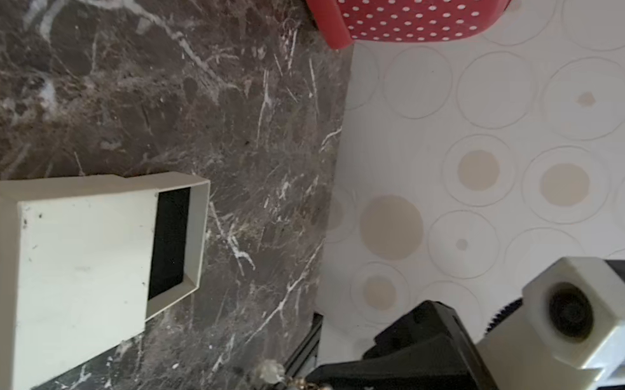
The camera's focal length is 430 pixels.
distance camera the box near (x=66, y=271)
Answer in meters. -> around 0.173 meters
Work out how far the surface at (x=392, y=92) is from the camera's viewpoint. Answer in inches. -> around 28.4 inches
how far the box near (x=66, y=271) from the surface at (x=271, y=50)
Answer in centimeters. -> around 28.8 centimeters
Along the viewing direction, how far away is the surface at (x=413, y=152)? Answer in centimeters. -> around 72.5 centimeters
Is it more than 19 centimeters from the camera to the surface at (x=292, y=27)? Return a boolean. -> true
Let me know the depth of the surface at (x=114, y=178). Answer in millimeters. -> around 221 millimeters
